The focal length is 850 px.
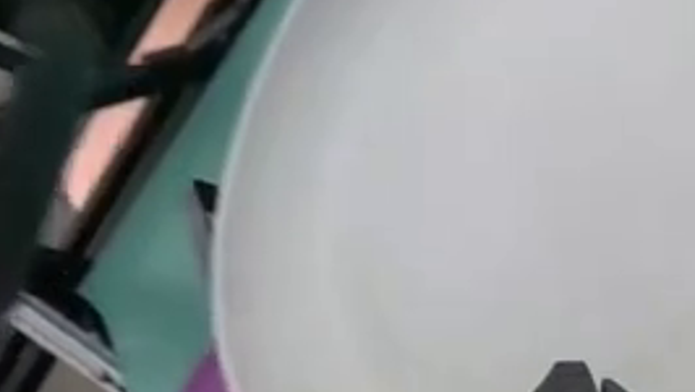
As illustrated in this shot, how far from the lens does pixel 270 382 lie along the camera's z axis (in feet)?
0.70

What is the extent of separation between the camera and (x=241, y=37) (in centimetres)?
64.8

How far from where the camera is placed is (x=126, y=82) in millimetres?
661

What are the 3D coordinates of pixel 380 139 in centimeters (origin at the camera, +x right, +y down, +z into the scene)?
(1.0, -1.6, 24.1)

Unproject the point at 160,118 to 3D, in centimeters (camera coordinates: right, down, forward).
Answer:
(-14.1, -5.9, 70.0)

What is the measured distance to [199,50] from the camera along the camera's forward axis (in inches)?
25.95

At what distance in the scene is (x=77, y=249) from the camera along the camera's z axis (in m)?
0.75

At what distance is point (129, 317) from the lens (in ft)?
2.15

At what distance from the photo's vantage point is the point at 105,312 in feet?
2.25

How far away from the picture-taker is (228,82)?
64.7 cm

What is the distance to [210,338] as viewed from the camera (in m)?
0.57

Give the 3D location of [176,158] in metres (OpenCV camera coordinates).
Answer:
(-0.125, -0.027, 0.673)
